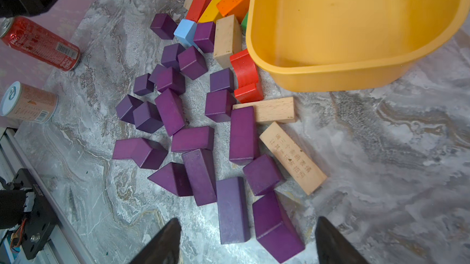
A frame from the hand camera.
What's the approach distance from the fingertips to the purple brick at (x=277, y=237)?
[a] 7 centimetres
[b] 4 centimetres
b
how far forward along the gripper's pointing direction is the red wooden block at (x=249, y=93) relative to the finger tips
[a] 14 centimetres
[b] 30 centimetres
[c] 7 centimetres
a
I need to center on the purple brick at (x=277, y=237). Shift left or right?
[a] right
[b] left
a
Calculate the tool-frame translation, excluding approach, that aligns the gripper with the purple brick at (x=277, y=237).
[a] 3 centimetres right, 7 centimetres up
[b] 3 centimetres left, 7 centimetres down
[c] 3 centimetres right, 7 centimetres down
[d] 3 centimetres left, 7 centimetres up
c
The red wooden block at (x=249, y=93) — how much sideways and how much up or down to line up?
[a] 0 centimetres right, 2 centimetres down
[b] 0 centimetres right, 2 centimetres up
b
